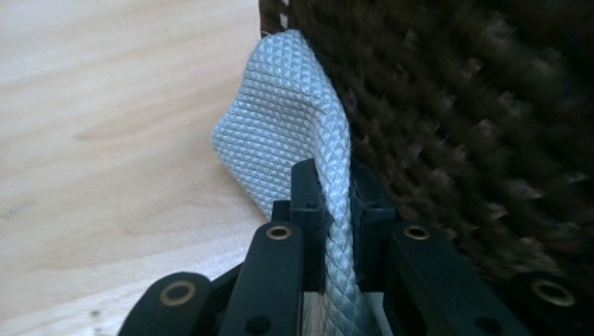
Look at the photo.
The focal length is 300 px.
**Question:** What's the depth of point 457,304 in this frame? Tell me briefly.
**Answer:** Looks like 51 millimetres.

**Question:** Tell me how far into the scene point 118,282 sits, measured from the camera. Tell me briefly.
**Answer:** Somewhere near 118 millimetres.

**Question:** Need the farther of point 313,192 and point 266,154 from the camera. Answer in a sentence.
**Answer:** That would be point 266,154.

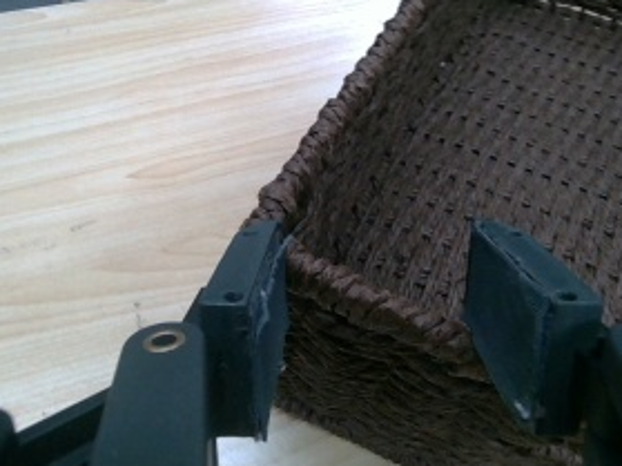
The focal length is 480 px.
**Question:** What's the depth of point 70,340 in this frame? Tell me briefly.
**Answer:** Looks like 221 millimetres.

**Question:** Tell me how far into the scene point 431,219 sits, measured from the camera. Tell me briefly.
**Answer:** Somewhere near 256 millimetres.

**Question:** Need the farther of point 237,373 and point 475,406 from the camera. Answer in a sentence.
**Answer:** That would be point 475,406.

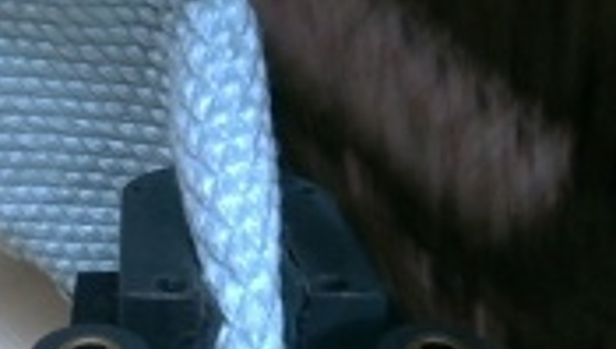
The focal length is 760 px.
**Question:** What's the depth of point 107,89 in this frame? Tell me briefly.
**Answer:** Looks like 104 millimetres.

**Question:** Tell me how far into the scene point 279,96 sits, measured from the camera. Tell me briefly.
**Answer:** Somewhere near 121 millimetres.

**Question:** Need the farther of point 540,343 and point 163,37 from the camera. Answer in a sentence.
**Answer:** That would be point 540,343.

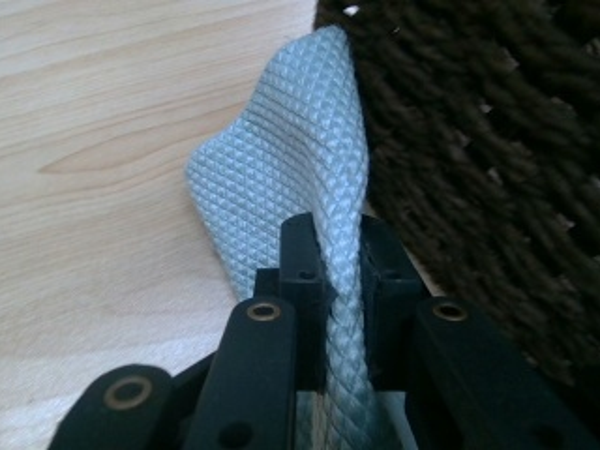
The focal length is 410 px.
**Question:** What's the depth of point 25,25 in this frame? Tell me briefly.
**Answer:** Looks like 160 millimetres.

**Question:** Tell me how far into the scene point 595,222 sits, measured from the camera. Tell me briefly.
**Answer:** Somewhere near 81 millimetres.

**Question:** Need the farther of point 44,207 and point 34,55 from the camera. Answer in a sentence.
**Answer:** That would be point 34,55.

